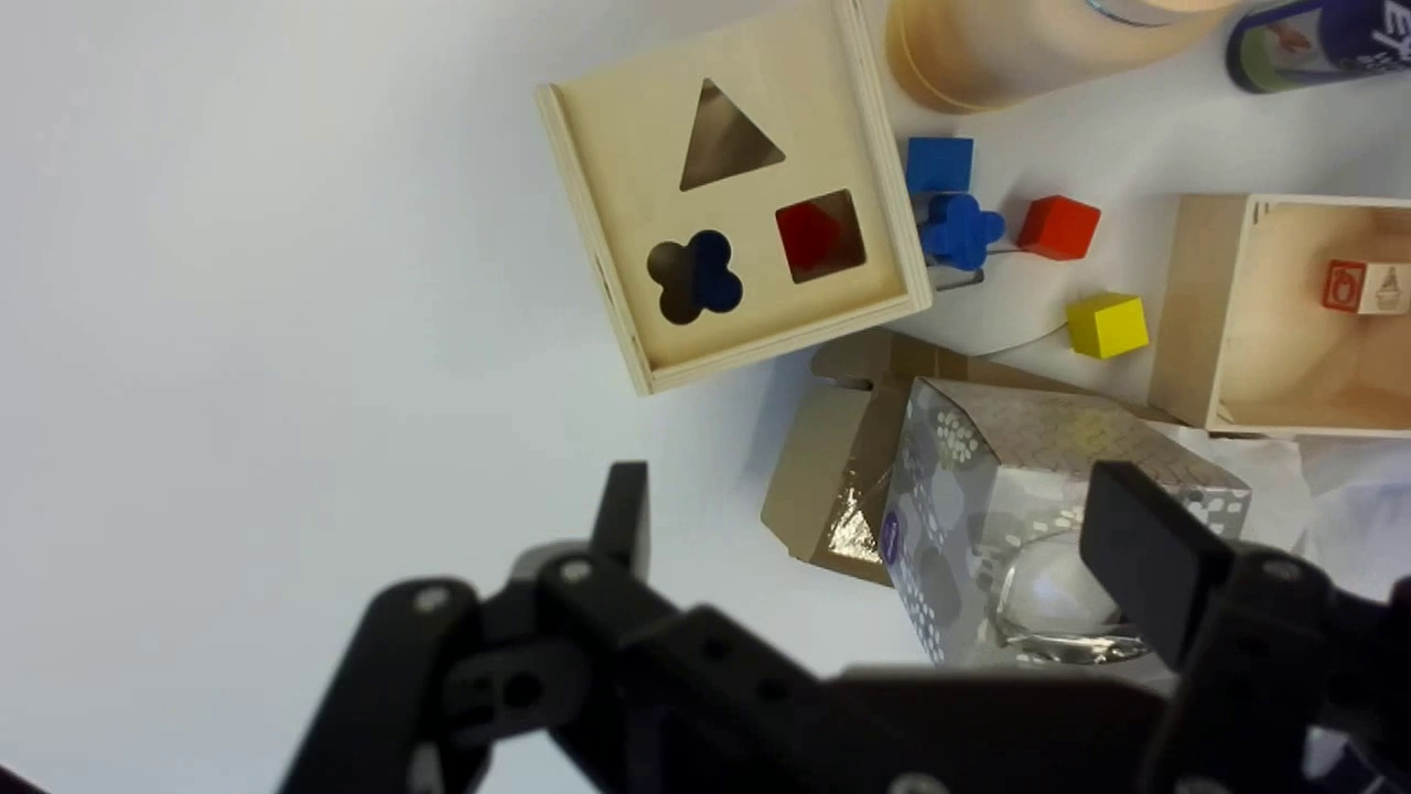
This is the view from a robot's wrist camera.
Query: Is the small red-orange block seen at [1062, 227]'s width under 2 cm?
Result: no
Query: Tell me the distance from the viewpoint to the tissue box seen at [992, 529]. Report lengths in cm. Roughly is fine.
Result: 32 cm from the camera.
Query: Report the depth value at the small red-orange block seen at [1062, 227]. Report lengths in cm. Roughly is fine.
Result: Depth: 46 cm.
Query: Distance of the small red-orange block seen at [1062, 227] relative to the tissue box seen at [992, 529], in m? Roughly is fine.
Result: ~0.22 m
